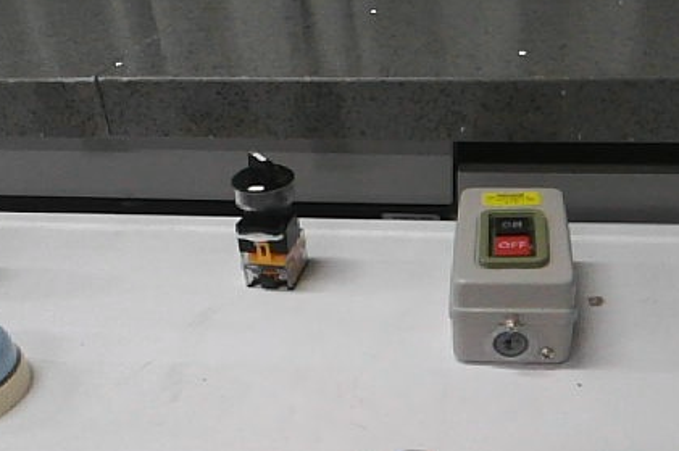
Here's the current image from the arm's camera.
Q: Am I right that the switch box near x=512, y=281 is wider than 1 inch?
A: yes
